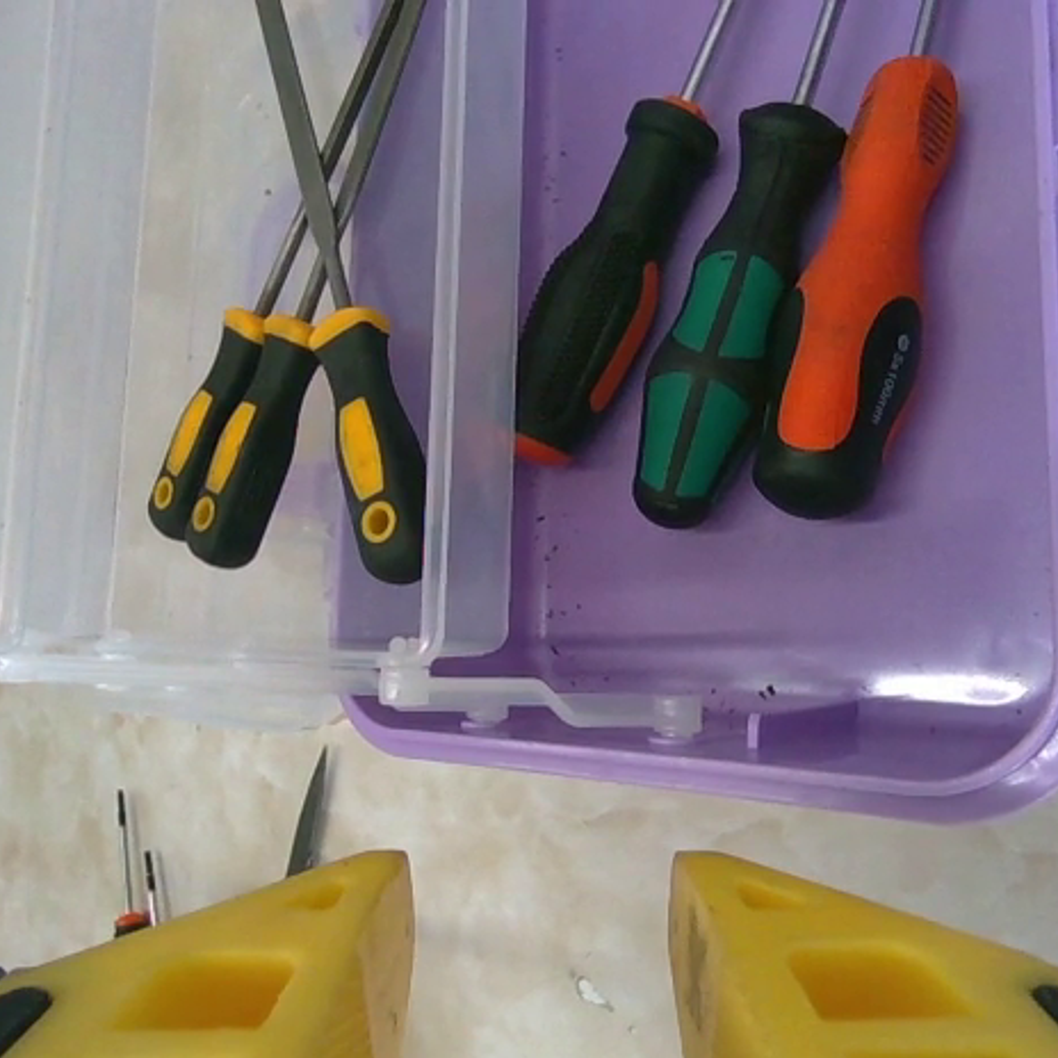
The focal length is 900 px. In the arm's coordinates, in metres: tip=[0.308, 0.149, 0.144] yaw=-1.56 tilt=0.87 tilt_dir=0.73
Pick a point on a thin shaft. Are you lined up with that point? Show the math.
Thin shaft: pixel (295, 131)
Where the gripper would land if lowered straight down: (780, 828)
Error right in the picture ≈ -0.107 m
Error up in the picture ≈ 0.158 m
Picture right, in the arm's axes = (cos(yaw), sin(yaw)) = (cos(-1.56), sin(-1.56)) = (0.011, -1.000)
Picture up, in the arm's axes = (-sin(yaw), cos(yaw)) = (1.000, 0.011)
Move = error right × picture right + error up × picture up = -0.107 × (0.011, -1.000) + 0.158 × (1.000, 0.011) = (0.157, 0.109) m
Target = tip + move = (0.308, 0.149) + (0.157, 0.109) = (0.465, 0.258) m
Length of the move = √(0.157² + 0.109²) = 0.191 m
Lined up (within 0.02 m)? 0.191 ≥ 0.02, so no
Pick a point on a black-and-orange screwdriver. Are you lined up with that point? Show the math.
Black-and-orange screwdriver: pixel (847, 340)
Where the gripper would land if lowered straight down: (780, 828)
Error right in the picture ≈ 0.004 m
Error up in the picture ≈ 0.093 m
Picture right, in the arm's axes = (cos(yaw), sin(yaw)) = (cos(-1.56), sin(-1.56)) = (0.011, -1.000)
Picture up, in the arm's axes = (-sin(yaw), cos(yaw)) = (1.000, 0.011)
Move = error right × picture right + error up × picture up = 0.004 × (0.011, -1.000) + 0.093 × (1.000, 0.011) = (0.093, -0.003) m
Target = tip + move = (0.308, 0.149) + (0.093, -0.003) = (0.401, 0.146) m
Length of the move = √(0.093² + (-0.003)²) = 0.093 m
Lined up (within 0.02 m)? 0.093 ≥ 0.02, so no
